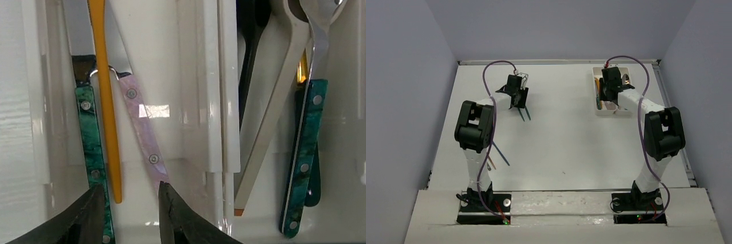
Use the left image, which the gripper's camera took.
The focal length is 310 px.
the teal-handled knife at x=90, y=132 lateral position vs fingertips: left: 2.9 cm
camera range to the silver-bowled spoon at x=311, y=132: 19.8 cm
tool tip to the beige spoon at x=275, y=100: 11.3 cm
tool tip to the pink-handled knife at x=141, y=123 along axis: 6.7 cm
